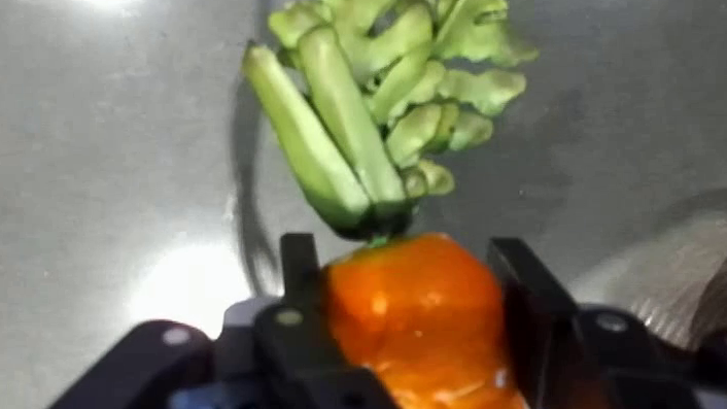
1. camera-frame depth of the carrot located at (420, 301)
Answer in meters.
approximately 0.145 m
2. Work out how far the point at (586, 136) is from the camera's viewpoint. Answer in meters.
approximately 0.308 m
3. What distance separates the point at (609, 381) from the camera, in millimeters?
approximately 106 mm
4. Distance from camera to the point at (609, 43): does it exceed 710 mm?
no
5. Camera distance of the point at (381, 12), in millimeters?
approximately 160 mm
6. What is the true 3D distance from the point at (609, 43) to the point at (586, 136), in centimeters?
approximately 3.6 cm
